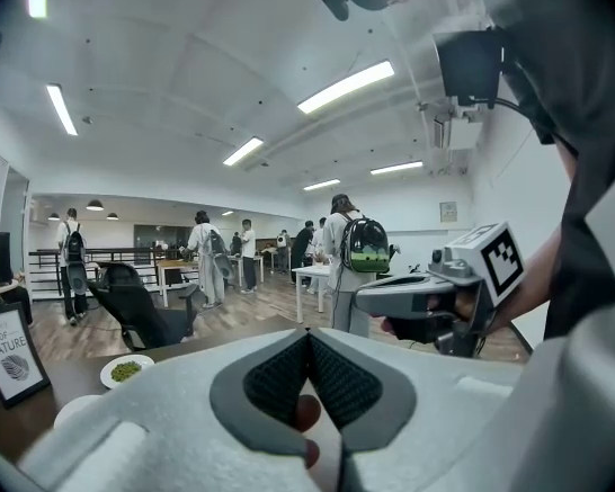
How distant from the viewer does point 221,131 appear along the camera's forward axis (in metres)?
3.152

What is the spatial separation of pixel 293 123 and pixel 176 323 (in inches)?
153.00

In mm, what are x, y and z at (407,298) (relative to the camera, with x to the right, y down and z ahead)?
(98, 52, 149)

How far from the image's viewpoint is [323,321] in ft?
7.989

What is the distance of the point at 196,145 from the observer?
11.332ft

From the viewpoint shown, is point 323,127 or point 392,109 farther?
point 323,127

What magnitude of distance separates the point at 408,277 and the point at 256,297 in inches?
145.23

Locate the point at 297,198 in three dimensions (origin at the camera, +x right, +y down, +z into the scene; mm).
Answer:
(-364, -1790, 6291)

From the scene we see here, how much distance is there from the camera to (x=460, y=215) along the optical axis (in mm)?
3785

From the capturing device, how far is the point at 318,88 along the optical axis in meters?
2.261

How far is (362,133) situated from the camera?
3.260m

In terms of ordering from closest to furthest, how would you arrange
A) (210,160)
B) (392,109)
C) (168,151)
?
(392,109)
(168,151)
(210,160)

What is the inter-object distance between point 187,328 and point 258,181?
4.850 m

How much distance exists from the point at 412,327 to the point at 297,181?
20.039 ft

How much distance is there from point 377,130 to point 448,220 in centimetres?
317.9

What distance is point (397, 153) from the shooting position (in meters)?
3.833

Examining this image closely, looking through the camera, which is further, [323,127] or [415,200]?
[415,200]

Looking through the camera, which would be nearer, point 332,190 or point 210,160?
point 210,160

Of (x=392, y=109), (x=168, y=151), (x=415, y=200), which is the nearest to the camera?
(x=392, y=109)

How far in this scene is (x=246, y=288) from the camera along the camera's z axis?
4157mm

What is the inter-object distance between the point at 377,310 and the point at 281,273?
6.235 m

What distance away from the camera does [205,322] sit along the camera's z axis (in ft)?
6.955

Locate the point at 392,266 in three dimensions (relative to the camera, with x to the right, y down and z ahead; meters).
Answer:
(2.623, 0.628, 4.916)
